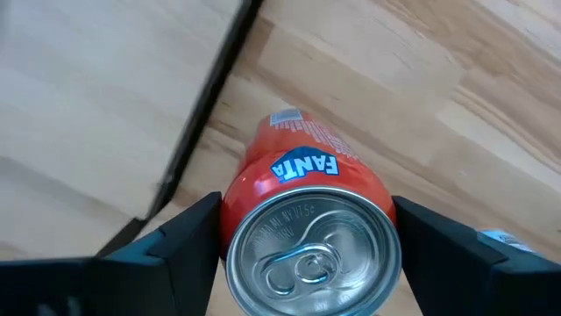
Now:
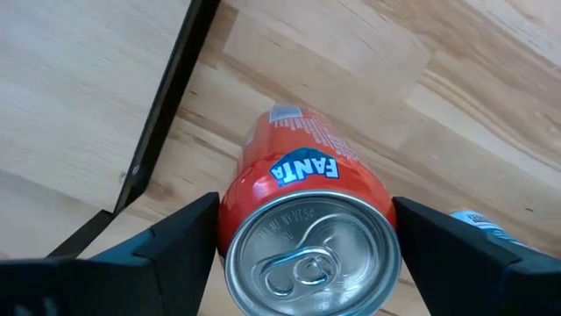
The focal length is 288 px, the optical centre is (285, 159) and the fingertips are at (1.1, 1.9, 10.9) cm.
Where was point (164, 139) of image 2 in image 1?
[193, 148]
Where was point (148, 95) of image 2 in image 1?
[184, 106]
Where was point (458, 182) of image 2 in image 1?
[488, 200]
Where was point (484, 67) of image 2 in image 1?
[519, 84]
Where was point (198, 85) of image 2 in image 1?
[231, 97]
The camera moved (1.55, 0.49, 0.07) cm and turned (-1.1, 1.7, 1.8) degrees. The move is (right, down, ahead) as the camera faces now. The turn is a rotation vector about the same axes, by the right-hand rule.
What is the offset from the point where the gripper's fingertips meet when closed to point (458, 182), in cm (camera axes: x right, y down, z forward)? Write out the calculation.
Same point in image 1: (488, 200)
Lens distortion: small
Without the rotation = (488, 200) rotated by (1.1, -1.7, -1.8) degrees = (476, 187)
Disparity in x = 476 - 458 = 18 px
Pixels from centre = 476 - 285 = 191 px
Depth = (focal length × move right - pixels from centre × move ahead) / disparity = (288 × 1.55 - 191 × 0.07) / 18 = (446.4 - 13.37) / 18 = 433.03 / 18 = 24.1 cm
Right of the camera ≈ 14.7 cm
Down from the camera ≈ 1.9 cm
Offset = (right, down, depth) - fingertips = (14.7, 1.9, 24.1) - (1.1, 1.9, 10.9) = (13.6, 0.0, 13.2) cm
Would closing now pinch that exact spot? no
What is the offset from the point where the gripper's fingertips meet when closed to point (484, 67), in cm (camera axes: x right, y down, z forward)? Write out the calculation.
Same point in image 1: (519, 84)
Lens distortion: small
Without the rotation = (519, 84) rotated by (1.1, -1.7, -1.8) degrees = (504, 73)
Disparity in x = 504 - 484 = 20 px
Pixels from centre = 504 - 285 = 219 px
Depth = (focal length × move right - pixels from centre × move ahead) / disparity = (288 × 1.55 - 219 × 0.07) / 20 = (446.4 - 15.33) / 20 = 431.07 / 20 = 21.6 cm
Right of the camera ≈ 15.1 cm
Down from the camera ≈ -7.0 cm
Offset = (right, down, depth) - fingertips = (15.1, -7.0, 21.6) - (1.1, 1.9, 10.9) = (14.0, -8.9, 10.7) cm
Would closing now pinch that exact spot? no
